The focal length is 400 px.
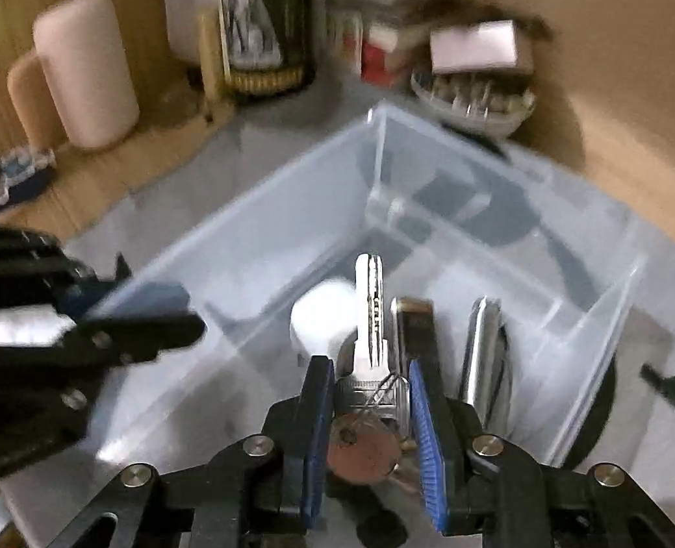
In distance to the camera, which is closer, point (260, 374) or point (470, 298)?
point (260, 374)

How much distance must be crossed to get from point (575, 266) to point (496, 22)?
8.05 inches

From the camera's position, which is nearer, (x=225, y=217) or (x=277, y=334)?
(x=225, y=217)

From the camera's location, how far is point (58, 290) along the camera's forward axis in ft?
0.425

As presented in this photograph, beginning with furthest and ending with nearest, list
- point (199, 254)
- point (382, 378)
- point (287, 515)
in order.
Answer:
point (199, 254) → point (382, 378) → point (287, 515)

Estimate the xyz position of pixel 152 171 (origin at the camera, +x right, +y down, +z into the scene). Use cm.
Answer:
(-16.3, -8.9, 31.8)

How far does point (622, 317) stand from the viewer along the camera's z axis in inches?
5.27

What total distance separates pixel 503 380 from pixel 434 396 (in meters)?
0.113

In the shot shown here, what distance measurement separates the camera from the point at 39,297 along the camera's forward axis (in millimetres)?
130

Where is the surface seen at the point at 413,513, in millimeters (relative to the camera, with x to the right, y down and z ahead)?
(33, 109, 156)

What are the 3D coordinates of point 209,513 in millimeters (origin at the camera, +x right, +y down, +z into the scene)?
(-23, 42, 59)

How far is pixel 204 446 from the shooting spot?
17.6 centimetres

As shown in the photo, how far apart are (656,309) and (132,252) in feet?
1.194

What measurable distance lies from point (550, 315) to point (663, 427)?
106 millimetres

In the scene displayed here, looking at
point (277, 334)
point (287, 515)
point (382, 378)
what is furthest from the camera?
point (277, 334)

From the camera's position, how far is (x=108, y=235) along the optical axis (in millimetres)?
258

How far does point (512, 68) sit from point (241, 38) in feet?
0.701

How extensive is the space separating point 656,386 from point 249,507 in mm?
245

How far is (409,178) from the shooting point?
9.02 inches

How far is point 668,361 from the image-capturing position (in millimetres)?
191

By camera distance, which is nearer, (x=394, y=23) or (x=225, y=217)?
(x=225, y=217)

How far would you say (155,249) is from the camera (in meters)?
0.249

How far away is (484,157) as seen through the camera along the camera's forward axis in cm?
18.6
